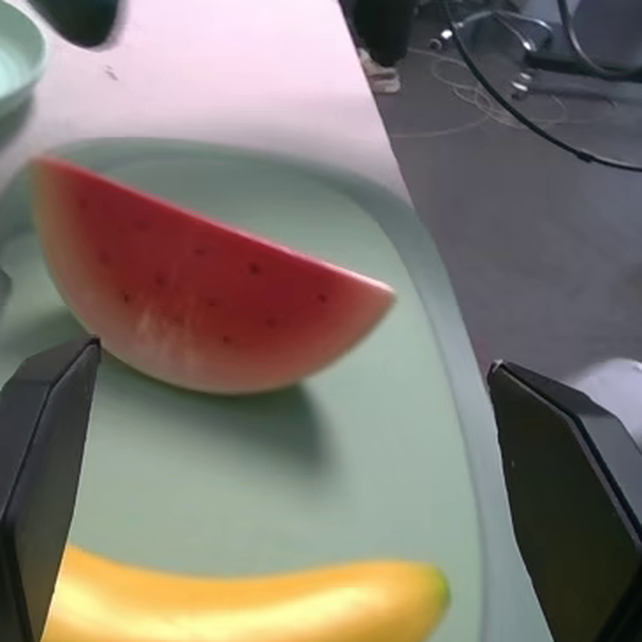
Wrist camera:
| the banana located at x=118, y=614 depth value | 18 cm. |
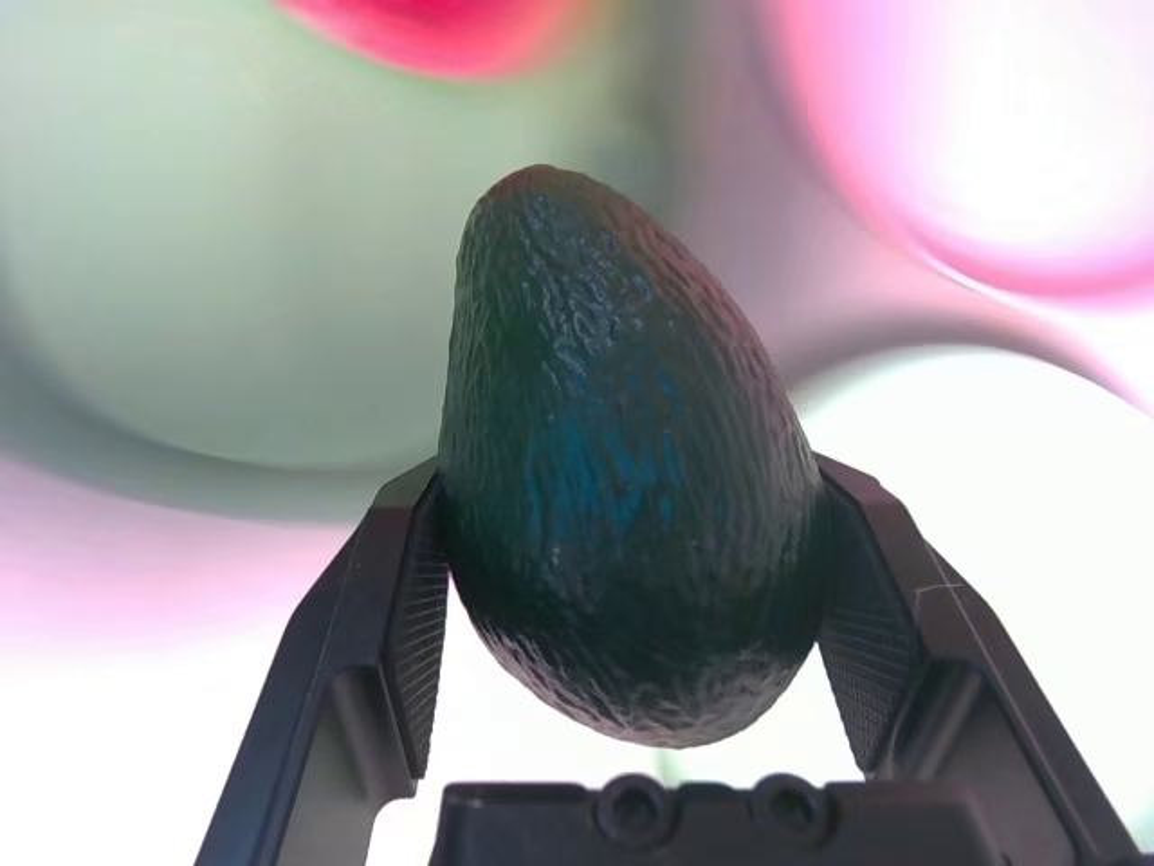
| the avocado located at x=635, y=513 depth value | 9 cm. |
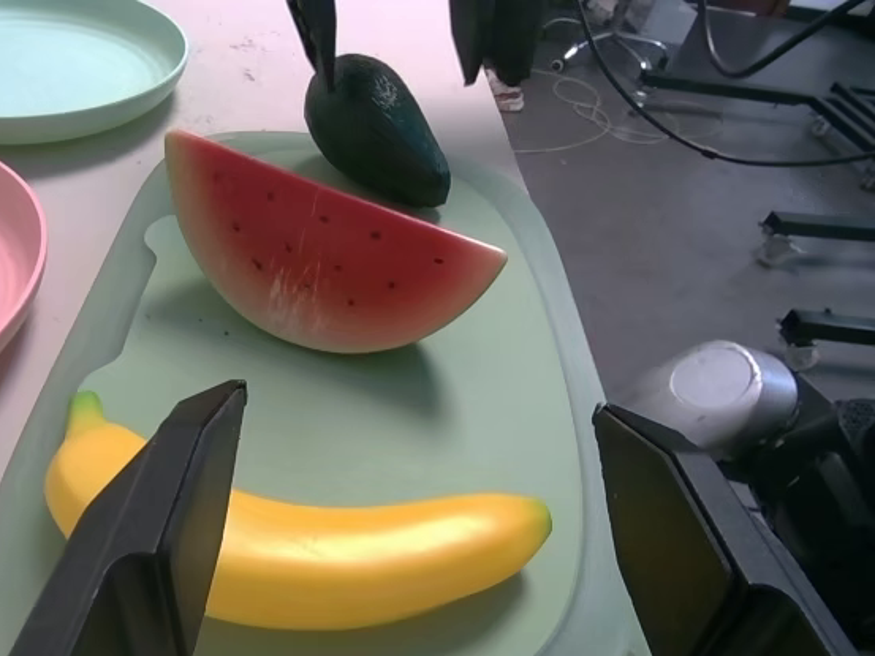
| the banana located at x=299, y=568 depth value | 17 cm. |
